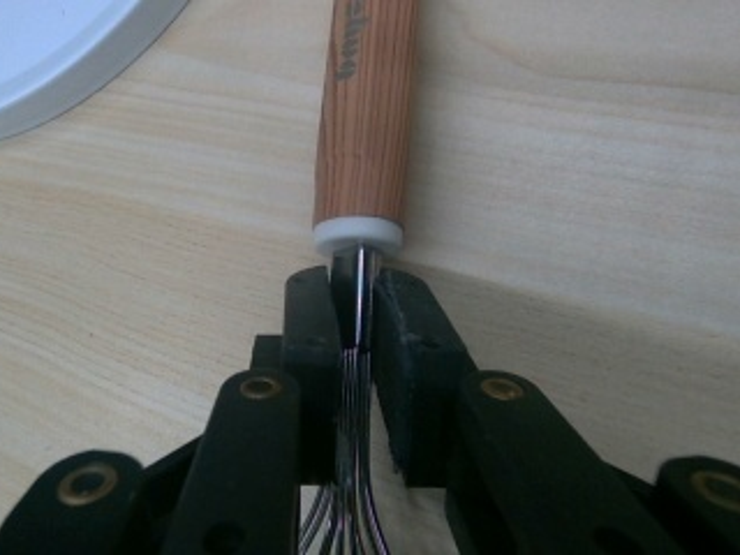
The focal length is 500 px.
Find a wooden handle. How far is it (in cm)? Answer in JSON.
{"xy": [364, 135], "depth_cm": 8.9}
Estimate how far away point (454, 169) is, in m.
0.12
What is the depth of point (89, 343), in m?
0.14
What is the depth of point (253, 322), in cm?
12.7
